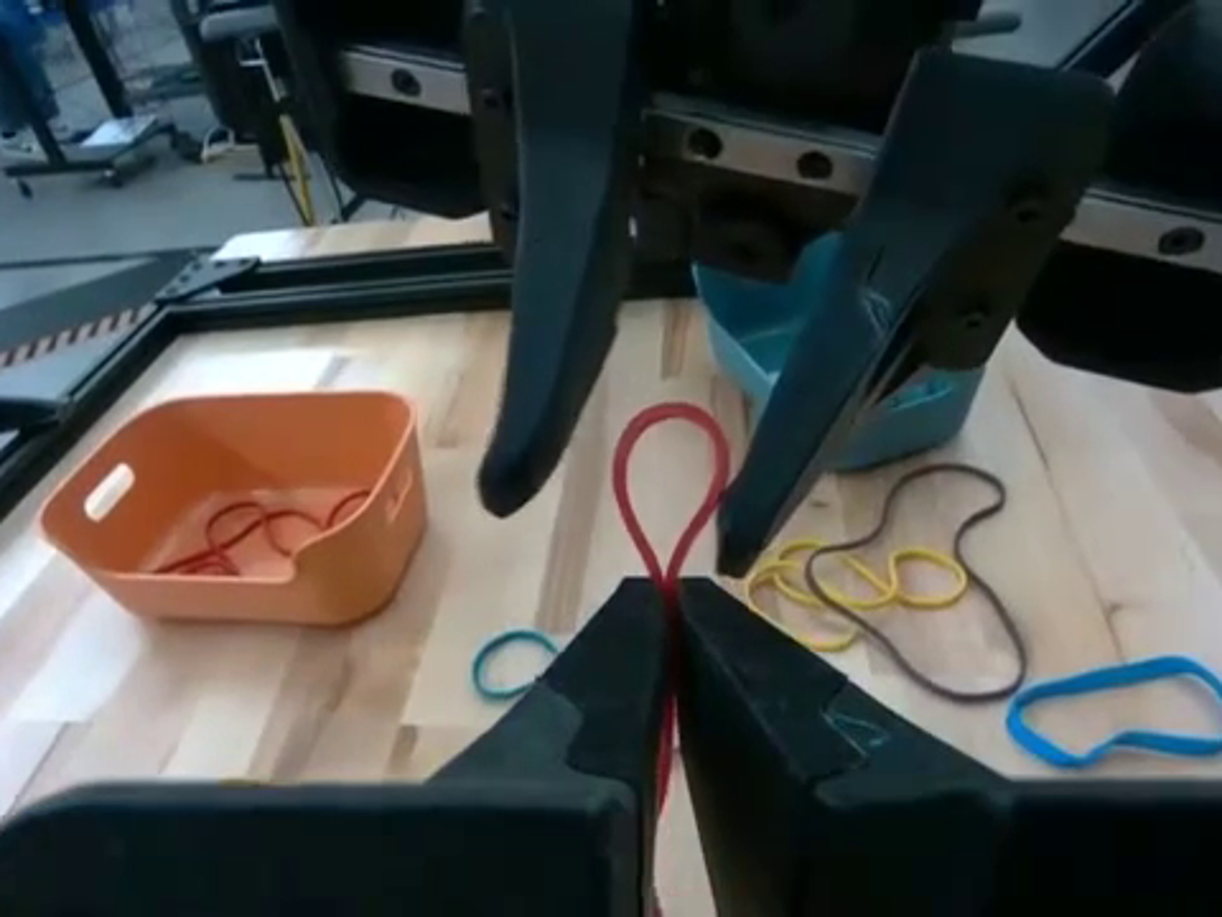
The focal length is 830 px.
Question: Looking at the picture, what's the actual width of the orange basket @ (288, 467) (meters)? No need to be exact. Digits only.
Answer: 0.16

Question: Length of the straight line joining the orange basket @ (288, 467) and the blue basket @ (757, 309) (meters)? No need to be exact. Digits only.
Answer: 0.27

